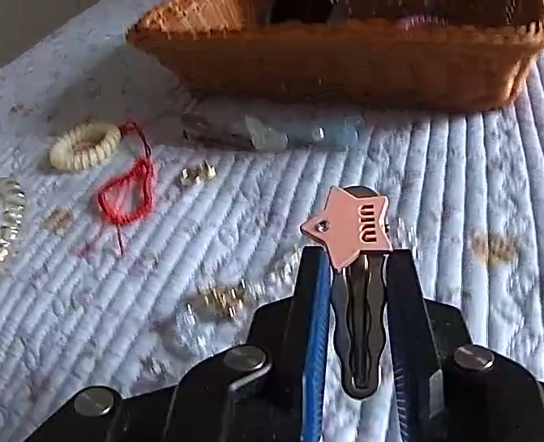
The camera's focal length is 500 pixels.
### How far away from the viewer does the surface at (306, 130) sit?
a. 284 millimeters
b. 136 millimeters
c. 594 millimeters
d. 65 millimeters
a. 284 millimeters

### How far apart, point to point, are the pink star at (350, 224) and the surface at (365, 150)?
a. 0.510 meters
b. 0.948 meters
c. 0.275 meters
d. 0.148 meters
d. 0.148 meters

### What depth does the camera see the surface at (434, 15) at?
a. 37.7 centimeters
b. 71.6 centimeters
a. 37.7 centimeters

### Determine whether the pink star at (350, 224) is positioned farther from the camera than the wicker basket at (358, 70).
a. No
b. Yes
a. No

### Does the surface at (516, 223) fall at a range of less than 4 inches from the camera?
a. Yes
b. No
b. No

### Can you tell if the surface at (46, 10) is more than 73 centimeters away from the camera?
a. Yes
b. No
a. Yes

